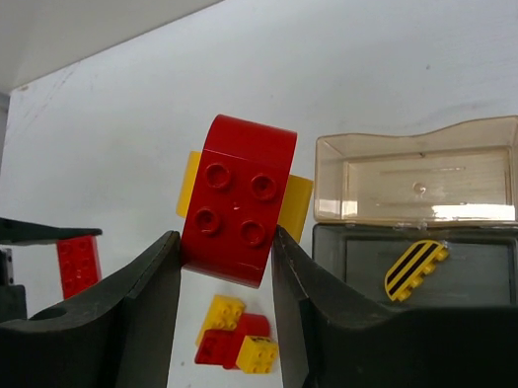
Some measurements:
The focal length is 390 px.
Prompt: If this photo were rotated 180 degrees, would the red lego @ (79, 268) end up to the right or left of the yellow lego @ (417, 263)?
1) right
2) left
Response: 1) right

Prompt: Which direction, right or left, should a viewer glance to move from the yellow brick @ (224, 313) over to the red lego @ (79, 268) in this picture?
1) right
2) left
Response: 2) left

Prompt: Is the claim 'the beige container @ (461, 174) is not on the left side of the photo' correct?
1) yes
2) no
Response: 1) yes

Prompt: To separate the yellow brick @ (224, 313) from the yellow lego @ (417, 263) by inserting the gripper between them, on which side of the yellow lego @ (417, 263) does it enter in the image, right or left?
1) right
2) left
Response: 2) left

